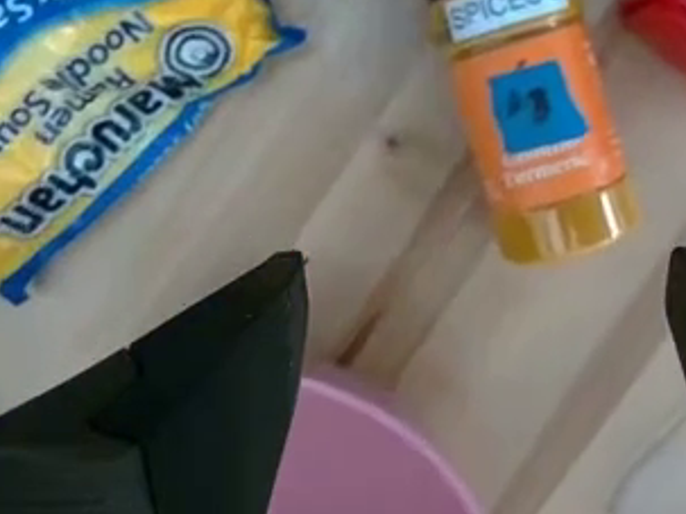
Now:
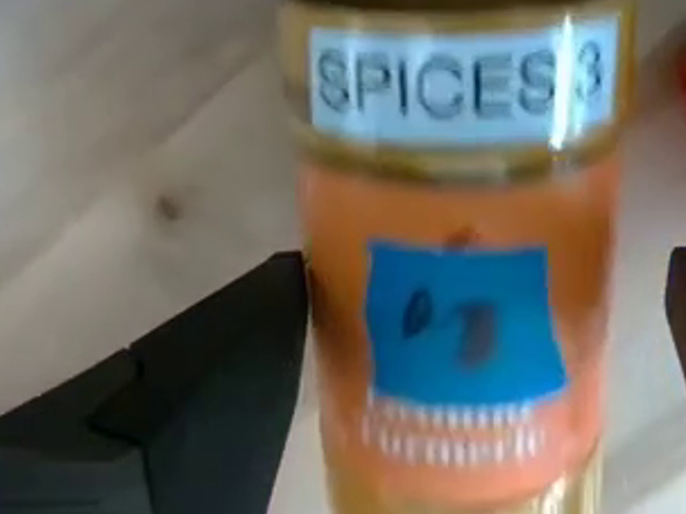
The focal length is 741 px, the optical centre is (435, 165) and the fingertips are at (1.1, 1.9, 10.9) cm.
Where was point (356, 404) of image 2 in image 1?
[500, 169]
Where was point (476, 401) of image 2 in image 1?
[550, 142]
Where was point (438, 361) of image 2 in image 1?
[527, 124]
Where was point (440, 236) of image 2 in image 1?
[513, 64]
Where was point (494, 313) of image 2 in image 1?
[545, 94]
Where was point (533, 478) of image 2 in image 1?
[589, 180]
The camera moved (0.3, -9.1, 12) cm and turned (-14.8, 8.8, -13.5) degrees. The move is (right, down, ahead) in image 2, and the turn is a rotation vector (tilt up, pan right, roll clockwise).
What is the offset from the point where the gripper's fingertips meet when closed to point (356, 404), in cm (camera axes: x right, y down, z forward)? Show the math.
In image 1: (500, 169)
Lens distortion: small
Corrected for the turn = (500, 169) rotated by (14.8, -8.8, 13.5) degrees = (407, -23)
Parallax in y = -23 − 404 = -427 px
Pixels from centre = -23 − 165 = -188 px
Depth = (focal length × move down − pixels from centre × move ahead) / parallax = (741 × (-9.1) − (-188) × 12) / (-427) = (-6743.1 − (-2256)) / (-427) = -4487.1 / (-427) = 10.5 cm
Right of the camera = (x − centre x) × depth / focal length = (356 − 435) × 10.5 / 741 = -1.1 cm
Down from the camera = (y − centre y) × depth / focal length = (404 − 165) × 10.5 / 741 = 3.4 cm
Offset = (right, down, depth) − fingertips = (-1.1, 3.4, 10.5) − (1.1, 1.9, 10.9) = (-2.2, 1.5, -0.4) cm
Between the fingers? maybe
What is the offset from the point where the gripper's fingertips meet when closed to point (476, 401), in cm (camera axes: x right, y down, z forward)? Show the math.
In image 1: (550, 142)
Lens distortion: small
Corrected for the turn = (550, 142) rotated by (14.8, -8.8, 13.5) degrees = (463, -37)
Parallax in y = -37 − 401 = -438 px
Pixels from centre = -37 − 165 = -202 px
Depth = (focal length × move down − pixels from centre × move ahead) / parallax = (741 × (-9.1) − (-202) × 12) / (-438) = (-6743.1 − (-2424)) / (-438) = -4319.1 / (-438) = 9.9 cm
Right of the camera = (x − centre x) × depth / focal length = (476 − 435) × 9.9 / 741 = 0.5 cm
Down from the camera = (y − centre y) × depth / focal length = (401 − 165) × 9.9 / 741 = 3.2 cm
Offset = (right, down, depth) − fingertips = (0.5, 3.2, 9.9) − (1.1, 1.9, 10.9) = (-0.6, 1.3, -1.0) cm
Between the fingers? yes
